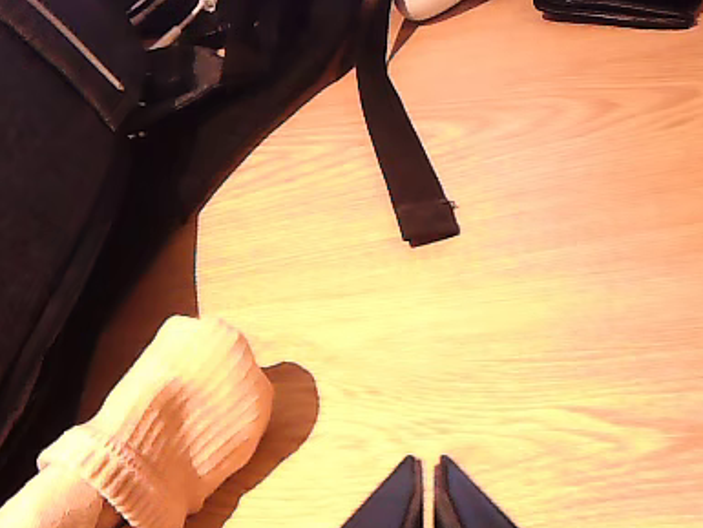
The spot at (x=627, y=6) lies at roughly 420mm from the camera.
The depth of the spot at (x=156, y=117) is 460mm.
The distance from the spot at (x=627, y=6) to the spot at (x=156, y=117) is 254mm.
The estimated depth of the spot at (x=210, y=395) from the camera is 288mm.
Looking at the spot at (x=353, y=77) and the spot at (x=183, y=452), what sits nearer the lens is the spot at (x=183, y=452).
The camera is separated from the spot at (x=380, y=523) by 103mm.
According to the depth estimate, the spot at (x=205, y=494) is 294mm from the camera.
